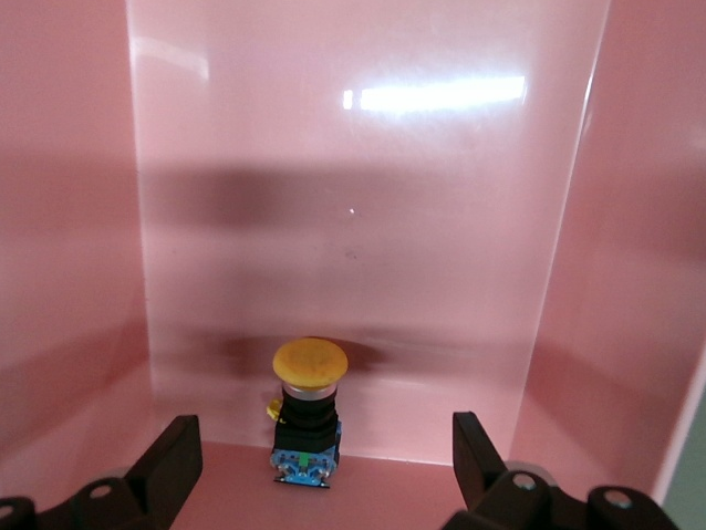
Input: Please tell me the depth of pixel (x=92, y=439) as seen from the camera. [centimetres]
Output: 21.4 centimetres.
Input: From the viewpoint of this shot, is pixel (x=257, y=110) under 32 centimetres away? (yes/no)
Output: Yes.
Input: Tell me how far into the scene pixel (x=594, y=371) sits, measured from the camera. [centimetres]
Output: 17.2 centimetres.
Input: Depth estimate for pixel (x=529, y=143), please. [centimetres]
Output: 20.5 centimetres.
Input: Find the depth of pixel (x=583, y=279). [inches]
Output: 7.4 inches.
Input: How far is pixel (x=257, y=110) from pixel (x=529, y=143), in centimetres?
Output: 13.3 centimetres.
